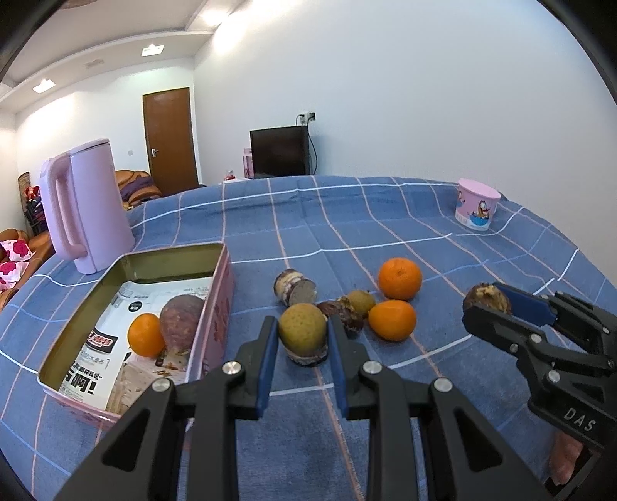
Query: What distance is the spot at x=153, y=210 from the camera at (metres)?
Result: 0.402 m
Query: Estimate the extra distance from the camera to the spot at x=164, y=171 compared with the spot at x=363, y=390. Answer in metres.
Result: 3.365 m
Query: Between the spot at x=375, y=162 and the spot at x=164, y=171, how far is it (metres)?
Result: 3.725 m
Query: From this vantage point, how far off is the spot at x=211, y=273 (metres)?
Result: 0.265 m
Query: Depth comparison between the spot at x=329, y=406 and the spot at x=375, y=162: which is farther?
Result: the spot at x=375, y=162
Query: What's the z-distance of the spot at x=324, y=122 from the camera (metres)?
Result: 1.468 m
